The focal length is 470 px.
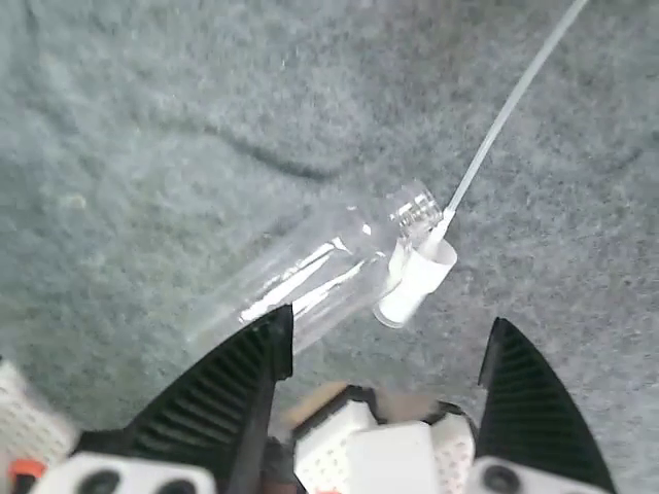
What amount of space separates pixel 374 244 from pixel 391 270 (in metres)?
0.015

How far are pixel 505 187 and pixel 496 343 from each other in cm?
8.6

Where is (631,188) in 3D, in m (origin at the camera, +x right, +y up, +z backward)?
(0.120, 0.022, -0.183)

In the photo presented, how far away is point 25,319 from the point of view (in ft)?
0.758

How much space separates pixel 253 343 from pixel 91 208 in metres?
0.121

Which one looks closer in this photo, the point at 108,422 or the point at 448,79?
the point at 448,79

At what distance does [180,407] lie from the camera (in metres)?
0.092

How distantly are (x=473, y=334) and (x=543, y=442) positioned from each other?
14.7 cm

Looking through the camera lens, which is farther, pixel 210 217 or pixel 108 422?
pixel 108 422

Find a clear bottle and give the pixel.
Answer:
(300,276)

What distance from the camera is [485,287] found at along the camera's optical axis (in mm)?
212

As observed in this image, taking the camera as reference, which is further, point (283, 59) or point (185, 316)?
point (185, 316)

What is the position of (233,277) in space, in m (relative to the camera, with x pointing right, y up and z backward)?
(-0.042, -0.015, -0.216)

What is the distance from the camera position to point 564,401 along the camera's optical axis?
0.312 ft

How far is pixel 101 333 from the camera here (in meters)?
0.236

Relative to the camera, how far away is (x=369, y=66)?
0.537ft

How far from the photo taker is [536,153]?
177 millimetres

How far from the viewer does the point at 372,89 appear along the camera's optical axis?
168 mm
